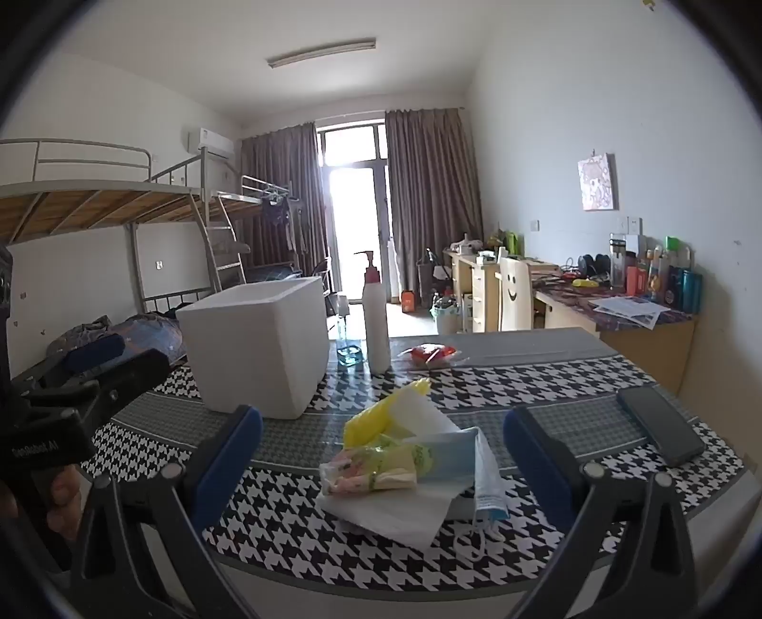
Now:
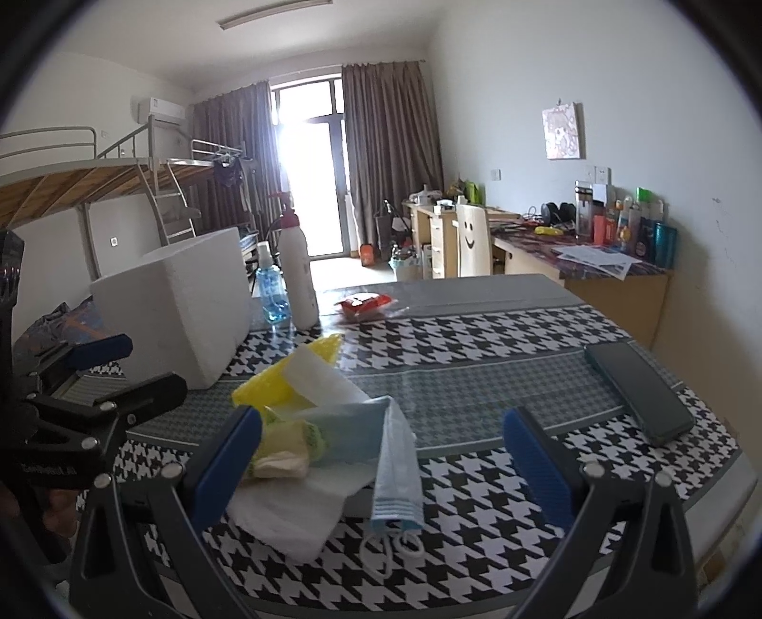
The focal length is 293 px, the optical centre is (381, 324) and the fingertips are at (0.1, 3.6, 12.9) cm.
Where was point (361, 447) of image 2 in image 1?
[452, 466]
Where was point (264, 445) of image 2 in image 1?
[381, 462]
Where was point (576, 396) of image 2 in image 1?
[610, 430]
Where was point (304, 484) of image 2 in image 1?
[416, 492]
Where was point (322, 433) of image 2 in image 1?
[430, 453]
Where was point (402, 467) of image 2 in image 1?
[493, 475]
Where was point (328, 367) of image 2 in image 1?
[430, 405]
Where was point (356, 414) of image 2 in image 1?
[452, 440]
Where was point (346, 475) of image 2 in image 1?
[446, 486]
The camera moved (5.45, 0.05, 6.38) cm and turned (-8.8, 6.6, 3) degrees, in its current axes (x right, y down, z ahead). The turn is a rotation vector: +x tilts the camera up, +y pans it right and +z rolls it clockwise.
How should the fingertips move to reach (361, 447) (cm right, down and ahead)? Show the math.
In image 1: (452, 466)
Lens distortion: too large to triangulate
Estimated depth ≈ 19.1 cm
Right of the camera ≈ -1.4 cm
Down from the camera ≈ 8.6 cm
Offset = (right, down, depth) - fingertips = (-1.4, 8.6, 19.1) - (0.1, 3.6, 12.9) = (-1.5, 5.0, 6.2) cm
Is that point where the fingertips would close? no
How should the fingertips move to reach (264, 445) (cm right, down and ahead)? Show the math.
In image 1: (381, 462)
Lens distortion: too large to triangulate
Estimated depth ≈ 16.3 cm
Right of the camera ≈ -7.4 cm
Down from the camera ≈ 7.7 cm
Offset = (right, down, depth) - fingertips = (-7.4, 7.7, 16.3) - (0.1, 3.6, 12.9) = (-7.5, 4.1, 3.4) cm
Is that point where the fingertips would close? no
